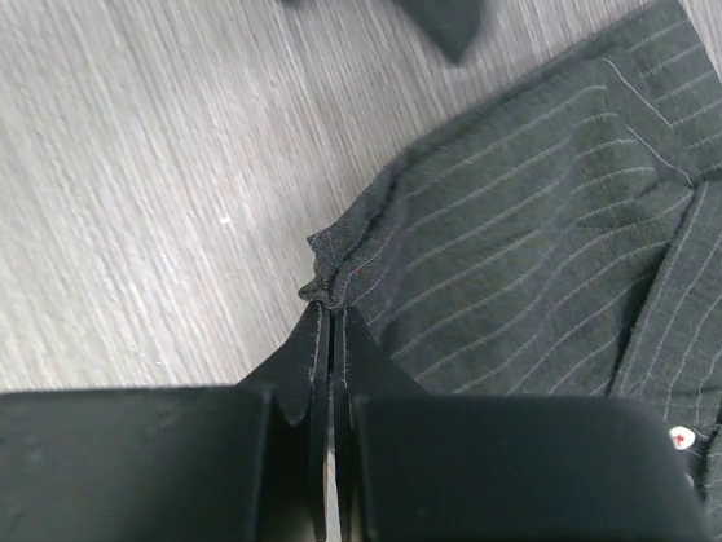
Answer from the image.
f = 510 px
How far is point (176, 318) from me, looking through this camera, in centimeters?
Around 21.9 centimeters.
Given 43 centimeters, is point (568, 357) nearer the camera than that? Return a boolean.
True
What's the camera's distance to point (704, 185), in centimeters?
Around 21.4 centimeters.
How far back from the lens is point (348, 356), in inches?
Around 4.0 inches.
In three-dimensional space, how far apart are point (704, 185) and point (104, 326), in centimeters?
Around 26.2 centimeters.
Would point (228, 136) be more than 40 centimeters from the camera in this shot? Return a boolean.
False
